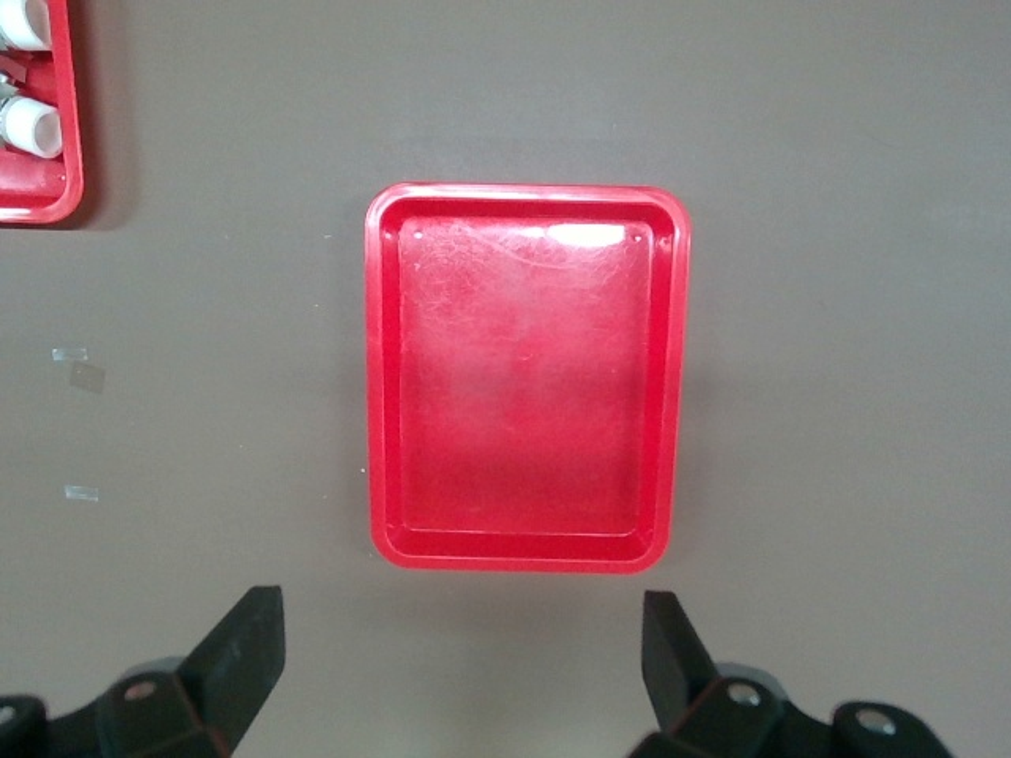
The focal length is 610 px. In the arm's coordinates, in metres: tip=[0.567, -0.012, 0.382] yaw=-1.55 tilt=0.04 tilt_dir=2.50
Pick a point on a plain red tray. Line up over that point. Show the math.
Plain red tray: at (528, 376)
Going straight down, the gripper lands at: (502, 386)
Error right in the picture ≈ 0.023 m
Error up in the picture ≈ 0.009 m
Picture right, in the arm's axes = (cos(yaw), sin(yaw)) = (cos(-1.55), sin(-1.55)) = (0.021, -1.000)
Picture up, in the arm's axes = (-sin(yaw), cos(yaw)) = (1.000, 0.021)
Move = error right · picture right + error up · picture up = 0.023 · (0.021, -1.000) + 0.009 · (1.000, 0.021) = (0.009, -0.023) m
New position = tip + move = (0.567, -0.012) + (0.009, -0.023) = (0.576, -0.035) m
Length of the move = √(0.009² + (-0.023)²) = 0.025 m
Lined up before moving (within 0.02 m)? 0.025 ≥ 0.02, so no
